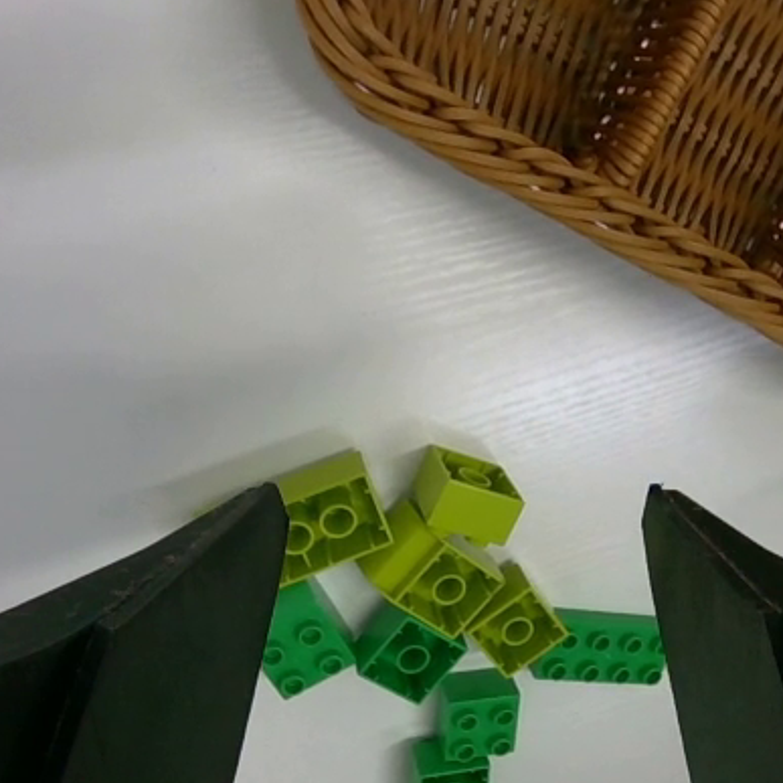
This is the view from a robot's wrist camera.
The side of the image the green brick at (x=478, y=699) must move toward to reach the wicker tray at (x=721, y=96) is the right.
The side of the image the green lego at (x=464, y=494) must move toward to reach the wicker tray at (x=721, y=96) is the right.
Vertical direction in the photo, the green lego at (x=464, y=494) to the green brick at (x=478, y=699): down.
